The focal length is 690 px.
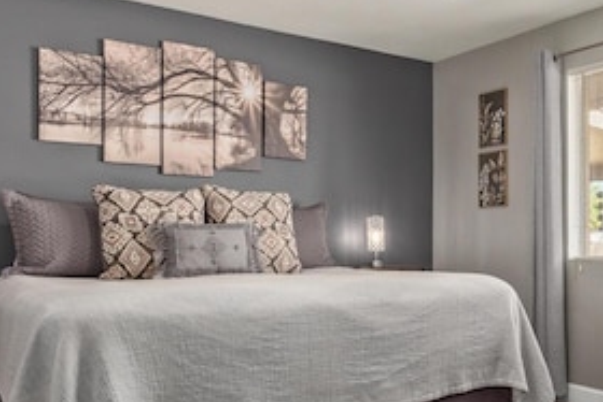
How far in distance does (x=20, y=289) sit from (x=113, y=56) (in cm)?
182

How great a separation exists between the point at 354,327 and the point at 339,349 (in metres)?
0.10

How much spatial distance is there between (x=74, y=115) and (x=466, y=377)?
275 centimetres

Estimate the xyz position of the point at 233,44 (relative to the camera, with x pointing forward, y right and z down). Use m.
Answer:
(4.81, -0.40, -1.01)

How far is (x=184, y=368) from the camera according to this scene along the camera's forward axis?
2292 mm

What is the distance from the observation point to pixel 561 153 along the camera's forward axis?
421 centimetres

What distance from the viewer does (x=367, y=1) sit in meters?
4.24

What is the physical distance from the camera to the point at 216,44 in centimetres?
475

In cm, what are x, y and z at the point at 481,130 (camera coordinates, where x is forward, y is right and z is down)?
(497, 132, -53)

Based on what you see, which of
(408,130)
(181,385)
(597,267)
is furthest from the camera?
(408,130)

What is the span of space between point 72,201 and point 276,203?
3.71 feet

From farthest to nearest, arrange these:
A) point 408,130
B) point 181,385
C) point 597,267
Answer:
1. point 408,130
2. point 597,267
3. point 181,385

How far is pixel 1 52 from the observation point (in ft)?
13.9

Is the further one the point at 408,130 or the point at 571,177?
the point at 408,130

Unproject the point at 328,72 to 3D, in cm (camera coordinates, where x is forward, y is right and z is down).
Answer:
(514, 22, -92)

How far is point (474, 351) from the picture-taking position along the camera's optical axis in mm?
2833

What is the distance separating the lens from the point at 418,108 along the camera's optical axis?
17.9 ft

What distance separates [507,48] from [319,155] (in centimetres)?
153

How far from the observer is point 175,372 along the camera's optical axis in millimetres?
2276

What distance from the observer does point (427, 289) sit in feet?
9.18

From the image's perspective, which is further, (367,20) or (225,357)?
(367,20)

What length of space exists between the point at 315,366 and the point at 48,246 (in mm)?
1886

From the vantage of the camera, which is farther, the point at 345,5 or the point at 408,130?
the point at 408,130
